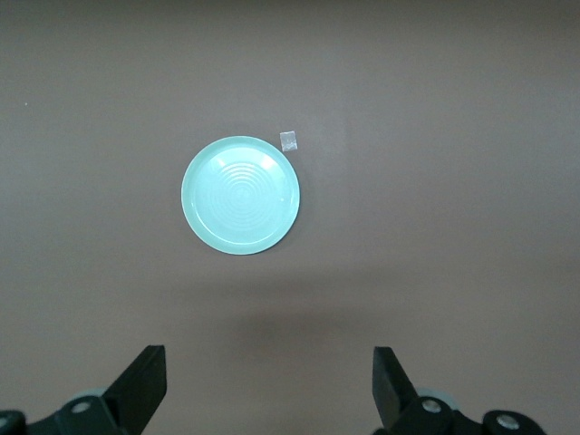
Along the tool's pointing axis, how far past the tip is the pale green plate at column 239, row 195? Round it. ~40cm
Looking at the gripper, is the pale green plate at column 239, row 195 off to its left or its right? left
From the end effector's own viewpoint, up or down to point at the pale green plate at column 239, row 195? up
